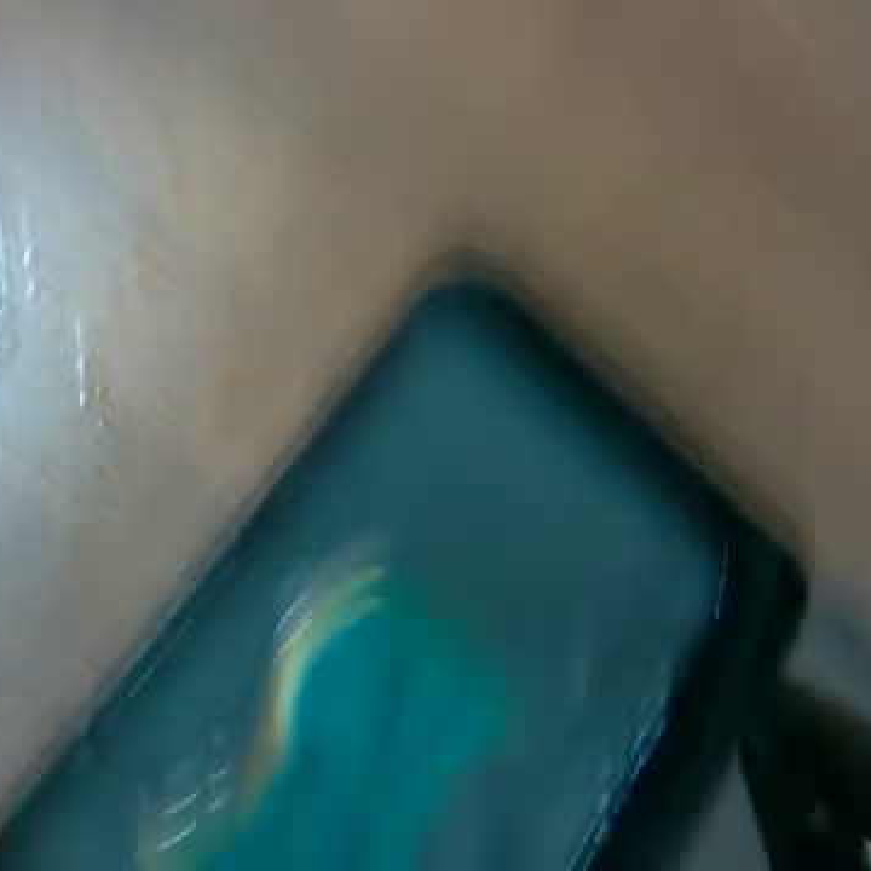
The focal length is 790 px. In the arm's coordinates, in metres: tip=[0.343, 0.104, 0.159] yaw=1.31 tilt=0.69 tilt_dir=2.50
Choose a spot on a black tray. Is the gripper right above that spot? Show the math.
Black tray: pixel (482, 470)
Going straight down, the gripper lands at: (197, 625)
Offset right in the image ≈ 0.103 m
Offset up in the image ≈ 0.056 m
Image right, in the arm's axes = (cos(yaw), sin(yaw)) = (cos(1.31), sin(1.31)) = (0.258, 0.966)
Image up, in the arm's axes = (-sin(yaw), cos(yaw)) = (-0.966, 0.258)
Move = offset right × image right + offset up × image up = 0.103 × (0.258, 0.966) + 0.056 × (-0.966, 0.258) = (-0.028, 0.114) m
Target = tip + move = (0.343, 0.104) + (-0.028, 0.114) = (0.315, 0.218) m
Distance to move = √((-0.028)² + 0.114²) = 0.117 m
Lined up (within 0.02 m)? 0.117 ≥ 0.02, so no
